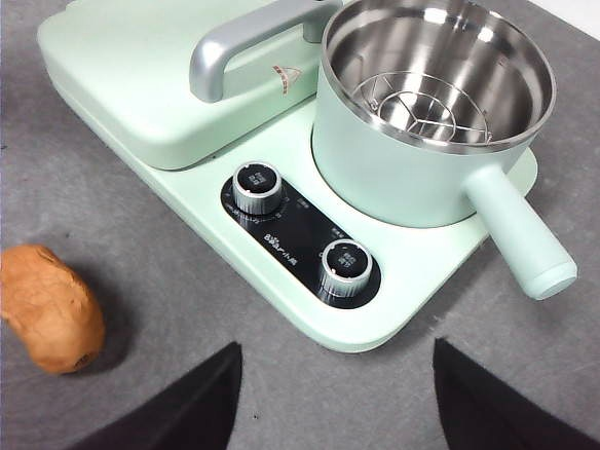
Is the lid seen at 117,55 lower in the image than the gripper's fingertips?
no
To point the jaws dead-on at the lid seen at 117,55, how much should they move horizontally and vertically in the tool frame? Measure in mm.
162 millimetres to the left, 78 millimetres up
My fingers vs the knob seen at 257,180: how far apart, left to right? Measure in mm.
55 millimetres to the left
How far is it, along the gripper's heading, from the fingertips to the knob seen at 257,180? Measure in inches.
8.2 inches
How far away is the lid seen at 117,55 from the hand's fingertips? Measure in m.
0.322 metres
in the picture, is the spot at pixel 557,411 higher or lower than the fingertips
lower
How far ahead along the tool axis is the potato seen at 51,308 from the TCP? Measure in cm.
14.4 centimetres
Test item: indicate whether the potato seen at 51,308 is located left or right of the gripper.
left
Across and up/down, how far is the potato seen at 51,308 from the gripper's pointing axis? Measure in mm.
173 millimetres to the left, 65 millimetres down
